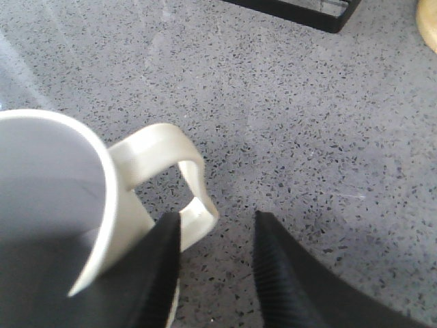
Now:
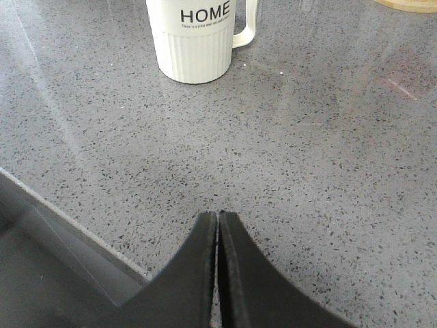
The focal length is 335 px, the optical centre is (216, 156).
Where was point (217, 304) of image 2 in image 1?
on the gripper
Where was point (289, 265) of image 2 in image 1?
out of view
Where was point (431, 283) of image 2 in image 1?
out of view
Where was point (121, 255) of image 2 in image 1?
out of view
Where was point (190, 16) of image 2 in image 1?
out of view
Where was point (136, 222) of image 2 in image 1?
out of view
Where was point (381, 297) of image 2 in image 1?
out of view
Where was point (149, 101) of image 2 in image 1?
out of view
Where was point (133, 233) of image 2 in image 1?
out of view
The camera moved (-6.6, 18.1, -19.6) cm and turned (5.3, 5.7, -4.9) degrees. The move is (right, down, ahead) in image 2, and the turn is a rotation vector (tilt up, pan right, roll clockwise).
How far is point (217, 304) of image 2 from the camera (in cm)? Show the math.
Same point in image 1: it moves with the camera, so can't triangulate
Depth ≈ 10.4 cm
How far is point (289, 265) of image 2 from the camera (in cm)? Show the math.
Same point in image 1: out of view, so can't triangulate
Depth ≈ 22.1 cm
